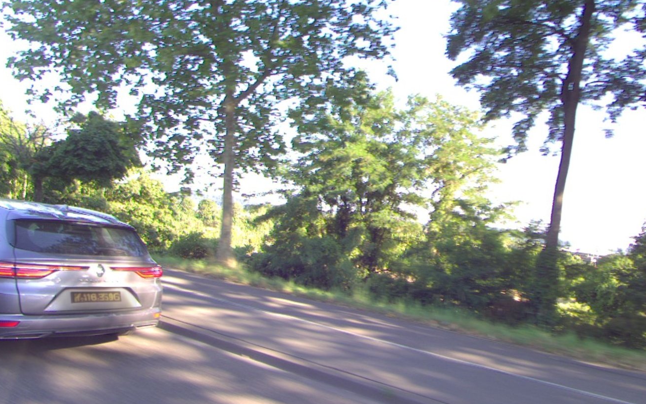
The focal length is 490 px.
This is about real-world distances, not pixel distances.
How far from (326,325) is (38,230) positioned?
3996 millimetres

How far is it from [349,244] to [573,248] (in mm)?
13619

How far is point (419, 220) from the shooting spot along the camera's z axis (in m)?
34.3

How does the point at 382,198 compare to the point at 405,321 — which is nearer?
the point at 405,321

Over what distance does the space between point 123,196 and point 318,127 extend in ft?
98.1

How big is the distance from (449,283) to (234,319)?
9026mm

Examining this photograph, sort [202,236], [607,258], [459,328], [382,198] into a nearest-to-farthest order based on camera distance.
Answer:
[459,328]
[607,258]
[382,198]
[202,236]

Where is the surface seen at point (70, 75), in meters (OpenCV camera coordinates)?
(-5.81, -2.80, 12.58)

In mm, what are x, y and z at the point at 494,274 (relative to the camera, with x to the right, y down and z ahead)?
(5489, 2213, 14986)

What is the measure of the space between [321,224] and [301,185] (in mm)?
2892

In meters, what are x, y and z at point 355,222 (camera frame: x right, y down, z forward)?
(1.95, 1.15, 29.00)

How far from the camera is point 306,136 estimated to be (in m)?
12.1

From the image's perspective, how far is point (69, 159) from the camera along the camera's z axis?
64.0 feet

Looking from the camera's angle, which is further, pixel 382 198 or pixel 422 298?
pixel 382 198

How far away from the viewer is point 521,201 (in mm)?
26402

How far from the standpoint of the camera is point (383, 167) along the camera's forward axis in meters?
27.7

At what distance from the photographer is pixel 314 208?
2706 cm

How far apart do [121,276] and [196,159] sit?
10.8 meters

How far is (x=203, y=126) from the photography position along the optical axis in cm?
1533

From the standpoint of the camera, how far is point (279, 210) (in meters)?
31.0

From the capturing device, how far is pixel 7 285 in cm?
425

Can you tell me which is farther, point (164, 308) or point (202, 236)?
point (202, 236)

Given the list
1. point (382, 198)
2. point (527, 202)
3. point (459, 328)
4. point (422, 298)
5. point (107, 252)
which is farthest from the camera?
point (382, 198)
